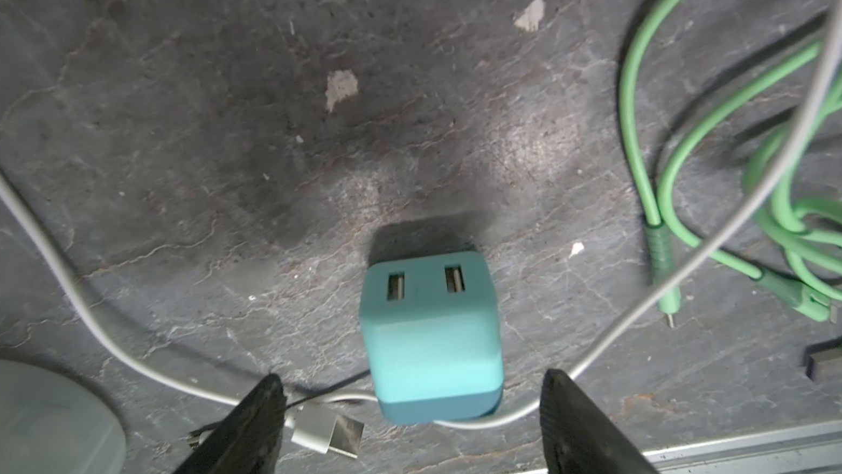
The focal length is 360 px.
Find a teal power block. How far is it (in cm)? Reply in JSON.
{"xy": [431, 323], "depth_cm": 9.9}
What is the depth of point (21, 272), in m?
0.121
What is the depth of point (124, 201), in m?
0.110
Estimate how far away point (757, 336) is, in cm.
14.3
